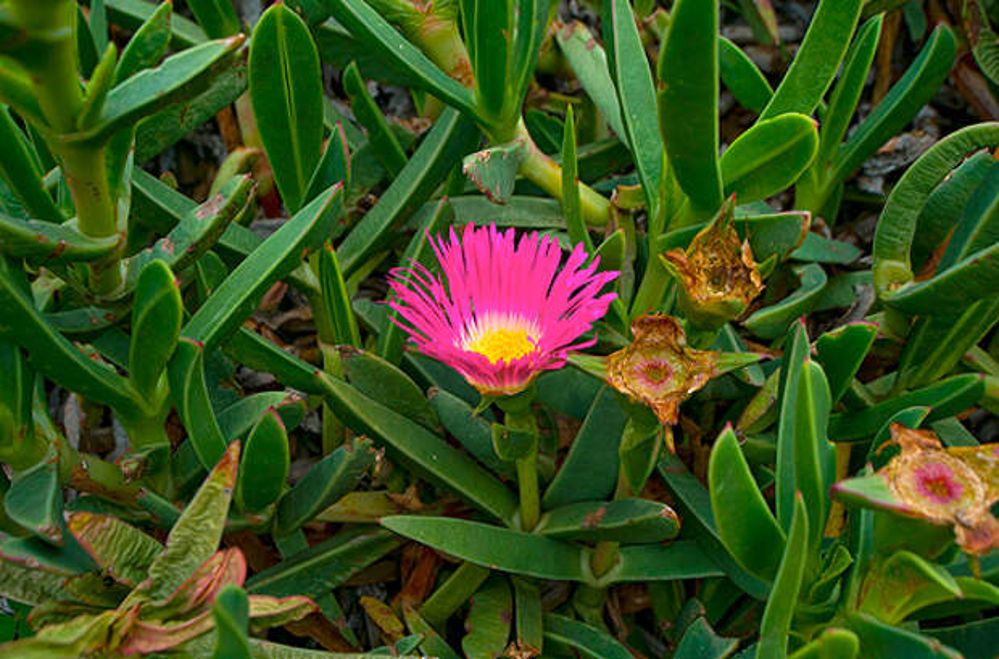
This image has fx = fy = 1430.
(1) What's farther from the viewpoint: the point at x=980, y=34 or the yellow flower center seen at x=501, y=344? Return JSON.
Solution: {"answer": "point at x=980, y=34"}
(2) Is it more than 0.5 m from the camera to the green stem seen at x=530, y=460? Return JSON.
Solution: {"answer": false}
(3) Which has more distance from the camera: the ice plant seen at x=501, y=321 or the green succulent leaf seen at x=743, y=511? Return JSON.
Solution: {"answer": "ice plant"}
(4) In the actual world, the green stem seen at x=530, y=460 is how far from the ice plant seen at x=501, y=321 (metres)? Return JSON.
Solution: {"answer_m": 0.038}
